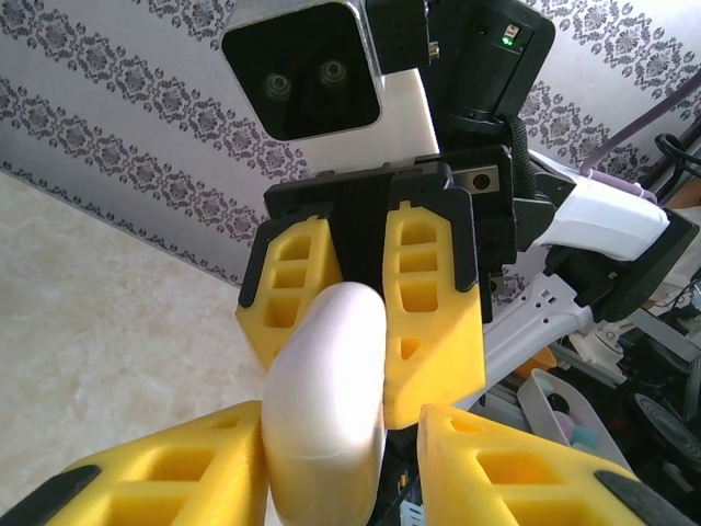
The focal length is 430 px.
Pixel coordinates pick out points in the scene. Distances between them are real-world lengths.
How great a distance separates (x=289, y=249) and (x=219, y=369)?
1.525ft

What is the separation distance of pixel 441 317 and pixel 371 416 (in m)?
0.036

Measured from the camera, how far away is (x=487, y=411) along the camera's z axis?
812mm

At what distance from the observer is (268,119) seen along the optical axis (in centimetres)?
14.1

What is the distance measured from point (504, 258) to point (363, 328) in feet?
0.305

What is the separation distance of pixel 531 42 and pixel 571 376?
1.320m

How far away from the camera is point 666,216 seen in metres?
0.378

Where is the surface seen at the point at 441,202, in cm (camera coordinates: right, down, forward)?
(3.1, -2.0, 13.4)

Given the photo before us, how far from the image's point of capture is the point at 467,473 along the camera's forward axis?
6.4cm

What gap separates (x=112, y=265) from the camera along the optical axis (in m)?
0.610

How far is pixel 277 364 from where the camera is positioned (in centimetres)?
8.3

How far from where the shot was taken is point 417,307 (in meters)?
0.117

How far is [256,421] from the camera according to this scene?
81 mm

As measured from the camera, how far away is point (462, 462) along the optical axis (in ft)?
0.218

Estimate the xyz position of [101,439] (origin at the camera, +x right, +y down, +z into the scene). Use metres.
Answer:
(-0.236, 0.169, 0.415)

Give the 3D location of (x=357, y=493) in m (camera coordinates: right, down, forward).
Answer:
(0.003, 0.044, 0.082)

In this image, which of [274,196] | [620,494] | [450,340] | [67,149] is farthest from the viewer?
[67,149]

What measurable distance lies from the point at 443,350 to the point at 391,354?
13 millimetres

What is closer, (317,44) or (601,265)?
(317,44)

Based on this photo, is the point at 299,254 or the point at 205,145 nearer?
the point at 299,254

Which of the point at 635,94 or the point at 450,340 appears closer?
the point at 450,340

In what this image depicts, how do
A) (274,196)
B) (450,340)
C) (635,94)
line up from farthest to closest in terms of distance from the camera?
1. (635,94)
2. (274,196)
3. (450,340)
